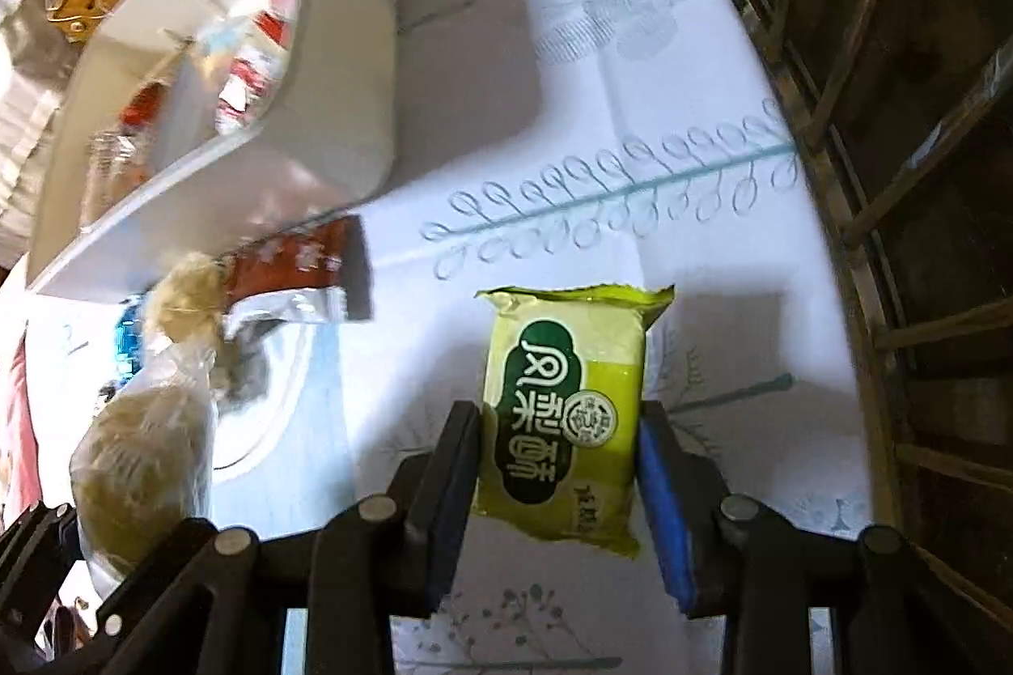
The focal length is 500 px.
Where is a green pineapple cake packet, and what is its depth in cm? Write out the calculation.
Position in the image: (562, 417)
Endpoints: (483, 397), (639, 420)
Apparent size = sqrt((639 - 483)^2 + (420 - 397)^2) = 158 px
Physical size: about 3.7 cm
Depth = focal length * physical size / apparent size = 500 * 3.7 / 158 = 11.7 cm
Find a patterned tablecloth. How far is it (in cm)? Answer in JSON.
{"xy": [595, 69], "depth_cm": 20.4}
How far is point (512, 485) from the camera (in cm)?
11.1
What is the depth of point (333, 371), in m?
0.208
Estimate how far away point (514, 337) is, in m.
0.119
